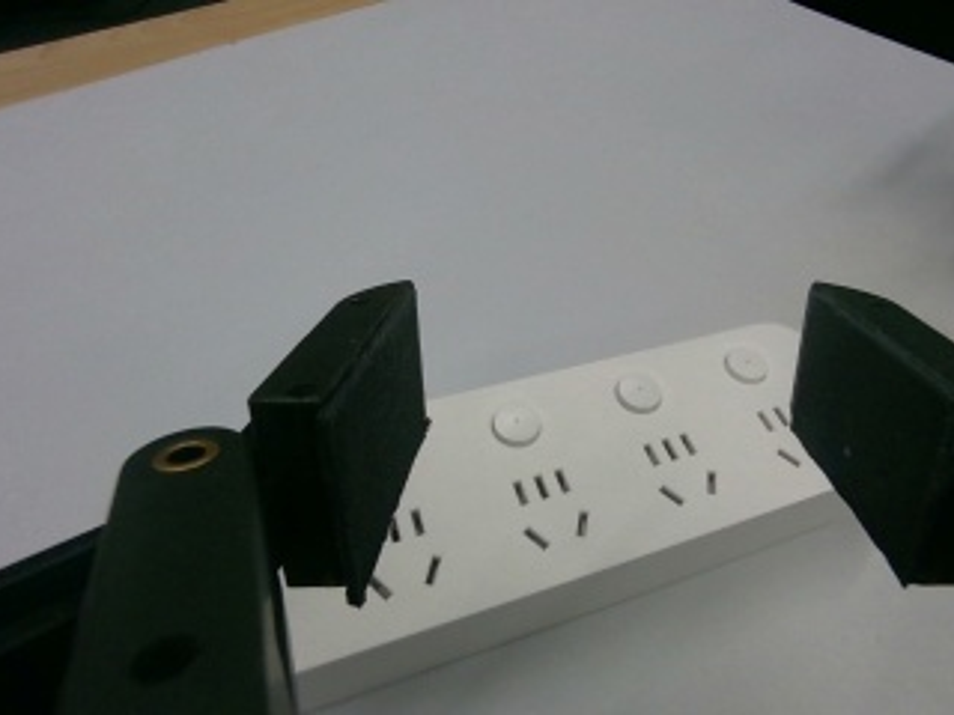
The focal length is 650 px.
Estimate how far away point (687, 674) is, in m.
0.187
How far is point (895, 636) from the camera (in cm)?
20.1
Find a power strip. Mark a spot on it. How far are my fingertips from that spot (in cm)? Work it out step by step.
Where the fingertips would meet: pixel (624, 369), depth ≈ 11.2 cm
Power strip: pixel (612, 472), depth ≈ 19.2 cm
Forward = object depth − fingertip depth = 19.2 − 11.2 = 8.0 cm
Right of the fingertips ≈ 0.4 cm
Down from the fingertips ≈ 3.2 cm
Straight-line distance = √(forward² + right² + down²) = √(8.0² + 0.4² + 3.2²) = 8.6 cm
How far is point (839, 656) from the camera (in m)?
0.195
